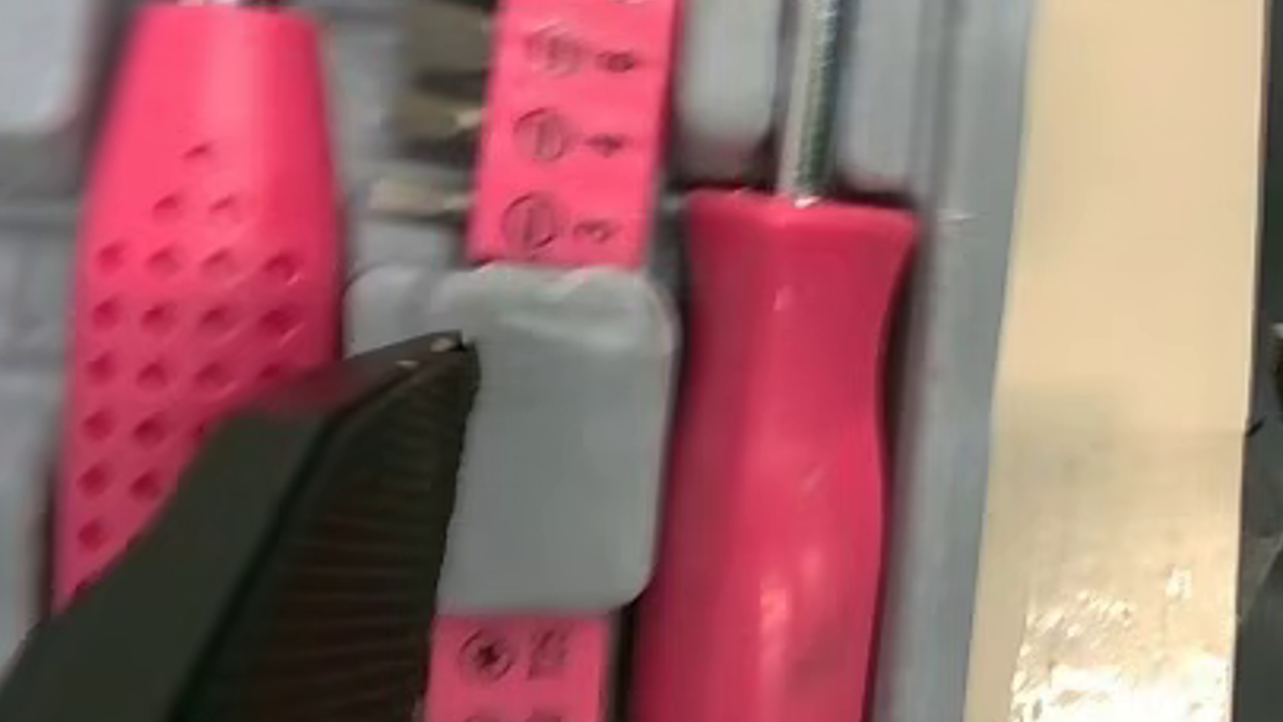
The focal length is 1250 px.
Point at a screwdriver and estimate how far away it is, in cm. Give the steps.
Pixel: (761, 600)
Endpoints: (688, 252), (899, 276)
Size in pixels = √((899 - 688)² + (276 - 252)²) = 212 px
Real size ≈ 2.0 cm
Distance from the camera = focal length · real size / size in pixels = 1250 · 2.0 / 212 = 11.8 cm
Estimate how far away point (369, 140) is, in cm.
11.8
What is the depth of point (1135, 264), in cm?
14.5
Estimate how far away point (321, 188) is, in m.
0.112
